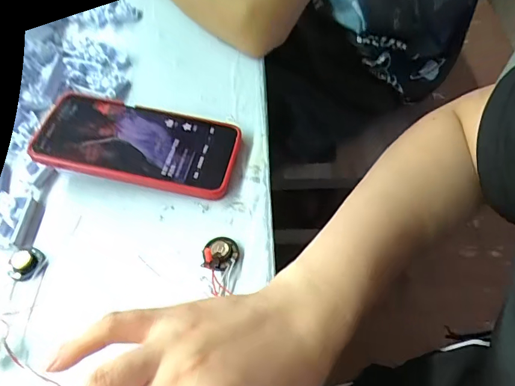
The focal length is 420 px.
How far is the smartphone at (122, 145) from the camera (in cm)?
35.3
